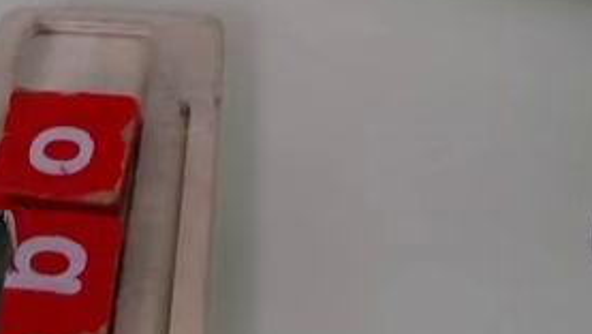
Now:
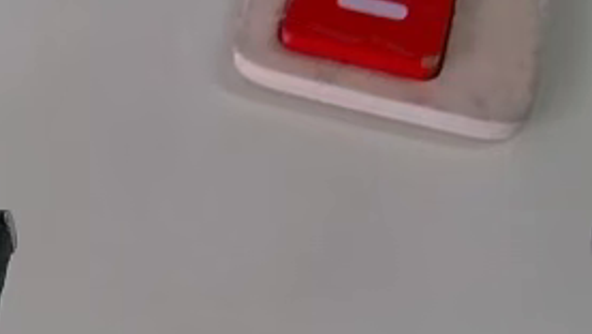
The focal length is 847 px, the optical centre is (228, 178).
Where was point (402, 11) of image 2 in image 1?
out of view
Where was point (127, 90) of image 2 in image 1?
out of view
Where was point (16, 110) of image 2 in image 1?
out of view
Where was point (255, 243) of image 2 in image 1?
out of view
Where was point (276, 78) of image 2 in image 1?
out of view
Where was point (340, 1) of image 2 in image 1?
out of view
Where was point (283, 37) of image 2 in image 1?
out of view
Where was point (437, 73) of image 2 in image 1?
out of view
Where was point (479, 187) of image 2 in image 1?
out of view
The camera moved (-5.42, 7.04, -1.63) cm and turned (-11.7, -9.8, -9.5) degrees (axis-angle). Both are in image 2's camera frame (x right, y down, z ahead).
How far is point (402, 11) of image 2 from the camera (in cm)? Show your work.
Same point in image 1: out of view, so can't triangulate
Depth ≈ 16.2 cm
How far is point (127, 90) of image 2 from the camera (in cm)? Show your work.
Same point in image 1: out of view, so can't triangulate
Depth ≈ 16.9 cm
